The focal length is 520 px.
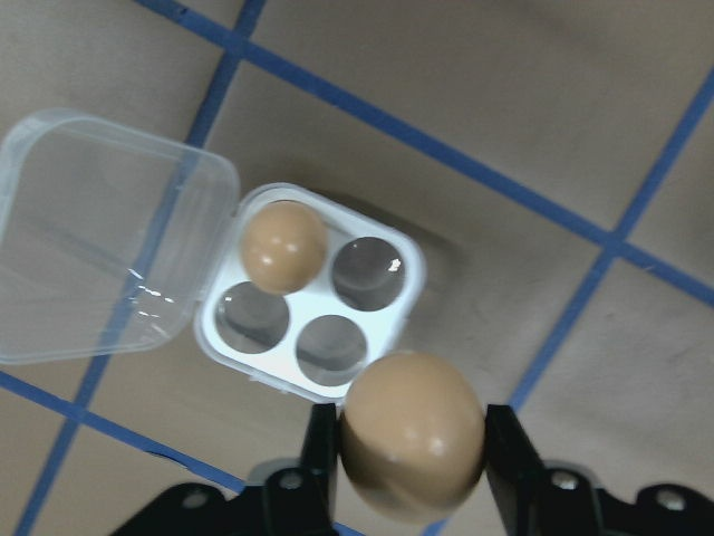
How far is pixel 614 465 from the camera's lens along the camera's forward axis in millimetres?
331

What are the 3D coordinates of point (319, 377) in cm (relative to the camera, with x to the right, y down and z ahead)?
(-2.3, 6.1, 28.7)

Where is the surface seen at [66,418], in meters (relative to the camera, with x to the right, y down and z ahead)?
(-0.184, 0.093, 0.320)

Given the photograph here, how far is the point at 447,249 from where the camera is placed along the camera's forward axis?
30.0 cm

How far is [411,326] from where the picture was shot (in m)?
0.31

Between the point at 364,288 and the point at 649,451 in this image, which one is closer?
the point at 364,288

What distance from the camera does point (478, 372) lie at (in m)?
0.32

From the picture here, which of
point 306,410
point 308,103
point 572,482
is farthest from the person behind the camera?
point 306,410

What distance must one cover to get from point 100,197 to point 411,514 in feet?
0.81

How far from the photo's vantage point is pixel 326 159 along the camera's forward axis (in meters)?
0.29

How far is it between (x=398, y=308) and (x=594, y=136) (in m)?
0.14

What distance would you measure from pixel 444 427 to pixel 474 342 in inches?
7.54

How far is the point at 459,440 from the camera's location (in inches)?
5.02

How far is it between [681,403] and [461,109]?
0.747ft

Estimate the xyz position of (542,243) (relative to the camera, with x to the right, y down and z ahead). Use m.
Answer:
(0.105, -0.014, 0.299)

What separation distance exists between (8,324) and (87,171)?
10.0 centimetres

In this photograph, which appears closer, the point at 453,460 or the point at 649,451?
the point at 453,460

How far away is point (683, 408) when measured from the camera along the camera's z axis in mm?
323

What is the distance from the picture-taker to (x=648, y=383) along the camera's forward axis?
0.32m

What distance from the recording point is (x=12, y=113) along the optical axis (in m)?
0.28

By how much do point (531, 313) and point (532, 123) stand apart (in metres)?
0.11

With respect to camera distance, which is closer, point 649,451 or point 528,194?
point 528,194

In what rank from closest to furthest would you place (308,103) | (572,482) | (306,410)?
(572,482)
(308,103)
(306,410)
